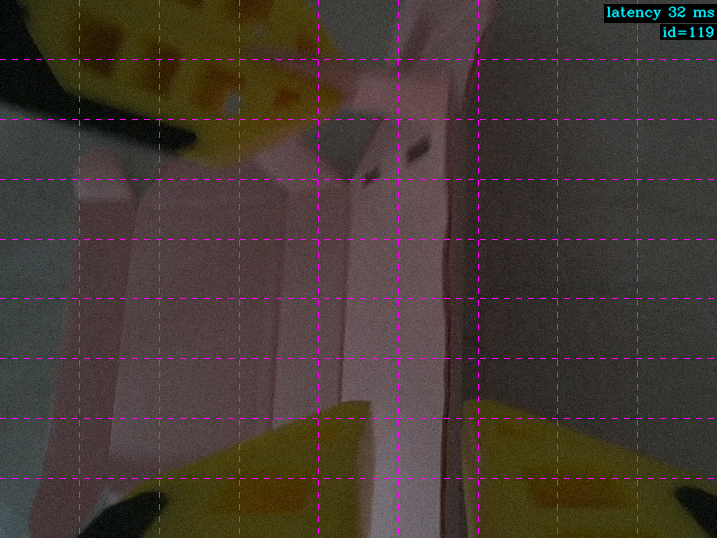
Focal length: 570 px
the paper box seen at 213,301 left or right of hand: Left
